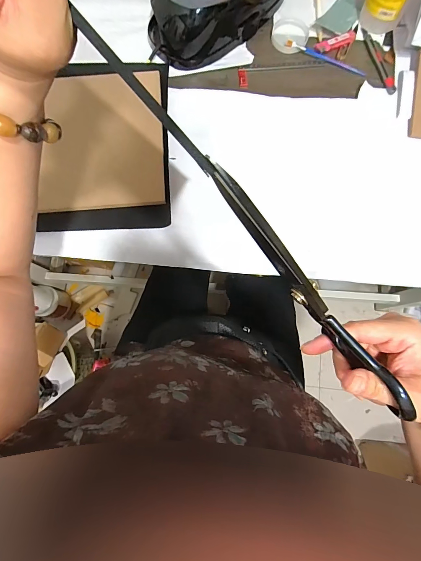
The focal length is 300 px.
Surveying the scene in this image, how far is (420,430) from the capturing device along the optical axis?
28.2 centimetres

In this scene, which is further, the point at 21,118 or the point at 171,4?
the point at 171,4

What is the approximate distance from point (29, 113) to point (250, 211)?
0.16 m

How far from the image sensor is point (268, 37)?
587 mm

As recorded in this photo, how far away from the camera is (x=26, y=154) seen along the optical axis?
22.0 centimetres

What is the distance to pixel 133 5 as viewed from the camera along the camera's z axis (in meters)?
0.61

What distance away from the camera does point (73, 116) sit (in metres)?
0.53

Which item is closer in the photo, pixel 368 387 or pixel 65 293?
pixel 368 387

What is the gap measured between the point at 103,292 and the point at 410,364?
115.5 centimetres

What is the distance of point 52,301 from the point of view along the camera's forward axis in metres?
1.09

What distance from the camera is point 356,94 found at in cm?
56.0

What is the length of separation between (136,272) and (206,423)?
3.424 ft

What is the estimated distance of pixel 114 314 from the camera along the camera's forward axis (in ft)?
4.00

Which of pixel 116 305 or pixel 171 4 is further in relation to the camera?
pixel 116 305

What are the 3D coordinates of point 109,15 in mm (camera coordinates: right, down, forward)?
(-210, -551, 617)

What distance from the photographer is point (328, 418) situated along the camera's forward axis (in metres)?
0.31

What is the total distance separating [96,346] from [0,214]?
40.52 inches

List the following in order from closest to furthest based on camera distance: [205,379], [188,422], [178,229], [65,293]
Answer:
1. [188,422]
2. [205,379]
3. [178,229]
4. [65,293]

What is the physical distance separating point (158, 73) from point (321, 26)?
1.118 ft

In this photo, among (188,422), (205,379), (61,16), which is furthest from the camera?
(205,379)

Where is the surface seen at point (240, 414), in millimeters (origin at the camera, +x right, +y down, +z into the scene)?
(27, 121, 268)

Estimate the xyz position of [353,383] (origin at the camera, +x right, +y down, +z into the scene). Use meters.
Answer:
(0.100, 0.073, 0.209)

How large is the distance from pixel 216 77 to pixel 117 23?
26.5 centimetres
